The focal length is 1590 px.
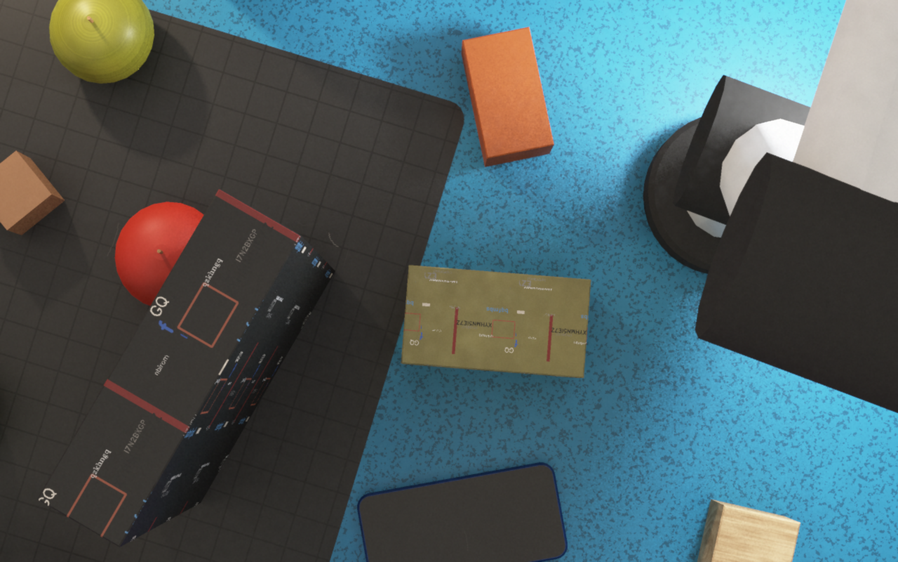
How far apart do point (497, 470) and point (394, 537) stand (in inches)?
3.51

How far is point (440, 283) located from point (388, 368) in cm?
10.7

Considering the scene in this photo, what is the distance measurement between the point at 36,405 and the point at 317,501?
0.713 ft

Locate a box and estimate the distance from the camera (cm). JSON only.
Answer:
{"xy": [496, 322], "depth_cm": 109.0}

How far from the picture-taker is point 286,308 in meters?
1.00

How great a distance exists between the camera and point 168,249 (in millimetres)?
1102

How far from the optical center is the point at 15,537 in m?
1.16

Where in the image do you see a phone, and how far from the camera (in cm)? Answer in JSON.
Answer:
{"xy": [467, 519], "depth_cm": 115.5}

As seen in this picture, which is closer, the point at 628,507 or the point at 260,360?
the point at 260,360

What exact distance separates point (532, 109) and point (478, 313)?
0.507ft

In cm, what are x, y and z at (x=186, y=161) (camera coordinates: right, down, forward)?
(-19.3, -8.8, 117.7)

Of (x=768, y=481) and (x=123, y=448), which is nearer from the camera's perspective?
(x=123, y=448)

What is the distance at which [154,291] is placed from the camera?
1.11m

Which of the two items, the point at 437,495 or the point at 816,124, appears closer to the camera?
the point at 816,124

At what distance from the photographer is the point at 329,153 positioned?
1.18 metres

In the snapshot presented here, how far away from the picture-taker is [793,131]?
0.93 m

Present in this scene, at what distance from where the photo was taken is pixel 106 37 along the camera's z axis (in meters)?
1.11

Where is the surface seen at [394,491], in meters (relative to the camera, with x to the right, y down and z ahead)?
(-0.039, 0.152, 1.156)

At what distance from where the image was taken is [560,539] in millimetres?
1155
